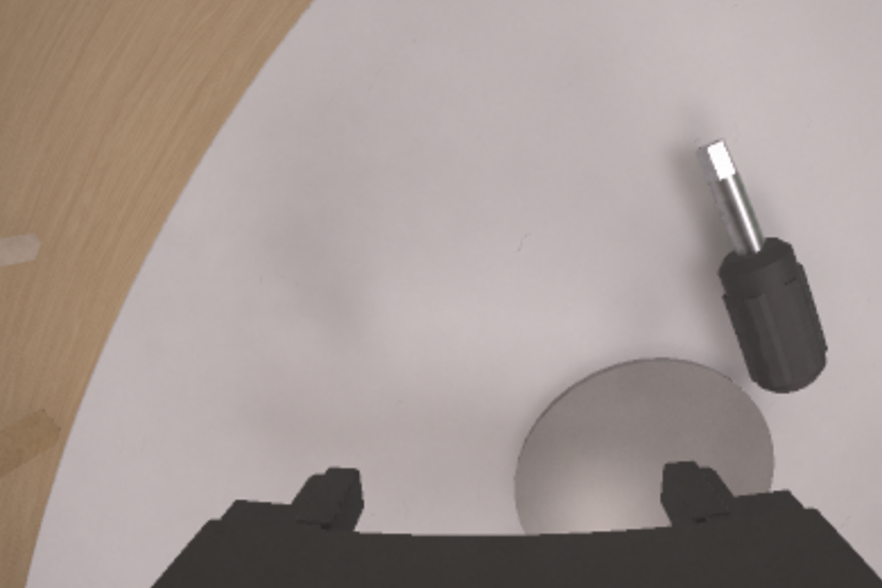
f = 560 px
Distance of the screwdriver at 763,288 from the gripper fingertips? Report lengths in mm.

85

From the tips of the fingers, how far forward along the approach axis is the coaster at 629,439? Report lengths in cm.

3.7

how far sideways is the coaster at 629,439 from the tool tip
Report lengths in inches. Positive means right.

+1.5

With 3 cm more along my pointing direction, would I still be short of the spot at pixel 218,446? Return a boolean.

true

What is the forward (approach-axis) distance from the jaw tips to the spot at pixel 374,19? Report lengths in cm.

4.3

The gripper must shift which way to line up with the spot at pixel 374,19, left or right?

left

